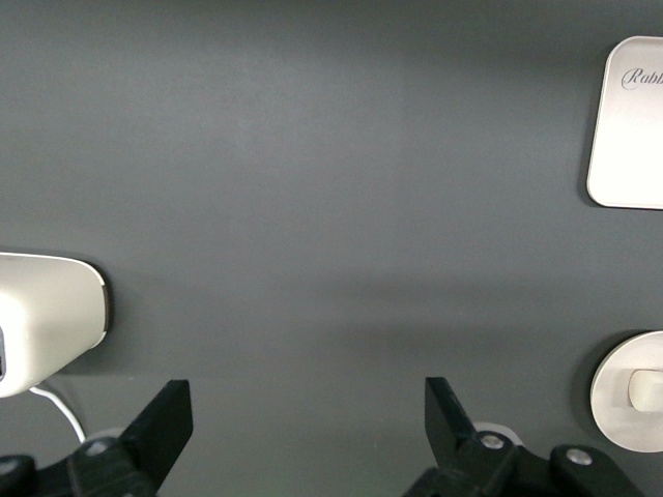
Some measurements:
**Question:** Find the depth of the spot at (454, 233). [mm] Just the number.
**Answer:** 575

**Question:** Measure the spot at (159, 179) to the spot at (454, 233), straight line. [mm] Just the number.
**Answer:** 423

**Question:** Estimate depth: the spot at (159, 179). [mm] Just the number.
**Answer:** 556

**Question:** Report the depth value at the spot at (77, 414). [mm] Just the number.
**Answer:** 617

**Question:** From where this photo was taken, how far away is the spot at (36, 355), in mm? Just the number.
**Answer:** 439

